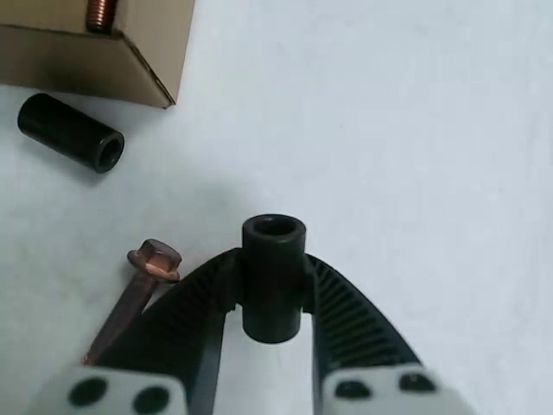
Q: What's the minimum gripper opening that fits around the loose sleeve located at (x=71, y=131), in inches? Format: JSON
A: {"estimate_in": 0.7}
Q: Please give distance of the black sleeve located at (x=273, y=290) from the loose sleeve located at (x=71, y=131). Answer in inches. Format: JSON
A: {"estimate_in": 3.9}
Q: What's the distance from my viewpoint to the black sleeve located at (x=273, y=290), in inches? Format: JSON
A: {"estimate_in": 4.9}
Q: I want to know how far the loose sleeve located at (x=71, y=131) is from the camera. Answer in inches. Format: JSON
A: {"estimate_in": 5.9}
